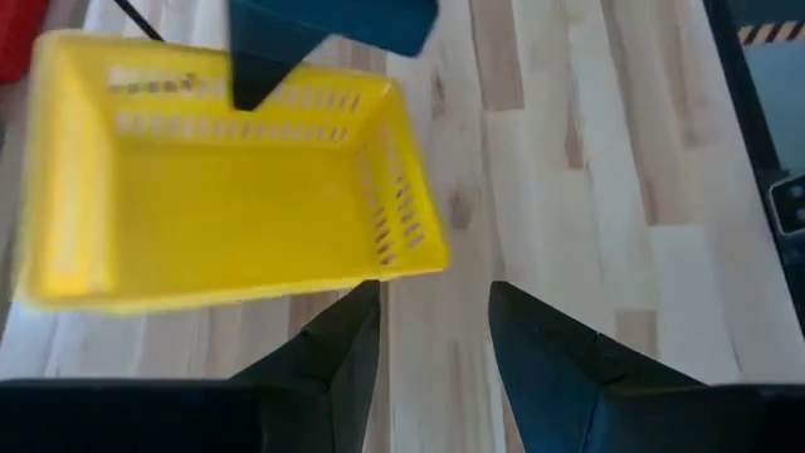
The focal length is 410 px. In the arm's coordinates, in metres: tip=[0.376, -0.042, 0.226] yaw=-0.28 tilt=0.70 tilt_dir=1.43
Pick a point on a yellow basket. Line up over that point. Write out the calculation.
Yellow basket: pixel (203, 203)
Spot straight below the gripper: (453, 350)
Gap right in the image: about -0.126 m
Gap up in the image: about 0.066 m
Image right, in the arm's axes = (cos(yaw), sin(yaw)) = (cos(-0.28), sin(-0.28)) = (0.961, -0.276)
Image up, in the arm's axes = (-sin(yaw), cos(yaw)) = (0.276, 0.961)
Move = gap right * image right + gap up * image up = -0.126 * (0.961, -0.276) + 0.066 * (0.276, 0.961) = (-0.103, 0.098) m
Target = tip + move = (0.376, -0.042) + (-0.103, 0.098) = (0.273, 0.056) m
Distance to move = sqrt((-0.103)^2 + 0.098^2) = 0.142 m
Lined up before the move (within 0.02 m)? 0.142 >= 0.02, so no
